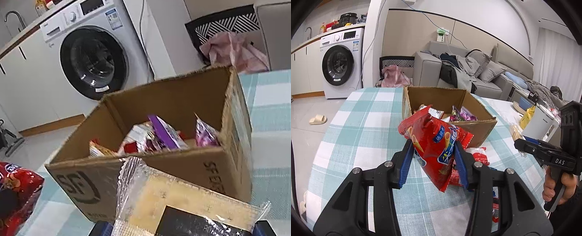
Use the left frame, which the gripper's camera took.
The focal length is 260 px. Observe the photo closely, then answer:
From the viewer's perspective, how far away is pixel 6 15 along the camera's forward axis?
3.131 m

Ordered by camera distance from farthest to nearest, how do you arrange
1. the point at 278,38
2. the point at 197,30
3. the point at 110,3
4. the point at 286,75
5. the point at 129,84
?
the point at 197,30, the point at 129,84, the point at 110,3, the point at 278,38, the point at 286,75

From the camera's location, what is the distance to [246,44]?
1.988 meters

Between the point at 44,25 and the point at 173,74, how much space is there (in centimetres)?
117.5

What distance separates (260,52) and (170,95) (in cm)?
174.7

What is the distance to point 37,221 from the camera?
0.417 meters

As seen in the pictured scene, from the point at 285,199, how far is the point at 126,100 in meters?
0.280

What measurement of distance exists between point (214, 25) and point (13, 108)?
2.426 meters

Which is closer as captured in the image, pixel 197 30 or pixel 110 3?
pixel 110 3

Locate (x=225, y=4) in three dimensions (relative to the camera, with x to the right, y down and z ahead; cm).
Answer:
(67.7, -105.8, 213.8)

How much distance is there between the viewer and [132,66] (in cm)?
182.3

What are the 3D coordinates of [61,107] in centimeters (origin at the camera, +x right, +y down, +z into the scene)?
(-84.5, -13.1, 253.5)

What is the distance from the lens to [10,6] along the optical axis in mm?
3049

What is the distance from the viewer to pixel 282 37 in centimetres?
103.6

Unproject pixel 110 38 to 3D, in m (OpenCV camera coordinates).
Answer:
(-0.244, -0.545, 1.716)

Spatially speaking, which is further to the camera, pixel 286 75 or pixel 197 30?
pixel 197 30

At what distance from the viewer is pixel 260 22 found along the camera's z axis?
3.440 ft

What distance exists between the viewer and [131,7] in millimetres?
1620

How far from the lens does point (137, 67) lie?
5.942 ft

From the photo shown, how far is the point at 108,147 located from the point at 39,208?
20.0 cm

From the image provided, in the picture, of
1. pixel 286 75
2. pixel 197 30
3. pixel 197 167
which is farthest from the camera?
pixel 197 30

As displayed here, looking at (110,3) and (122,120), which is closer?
(122,120)

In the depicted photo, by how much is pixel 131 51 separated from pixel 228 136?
1636 mm
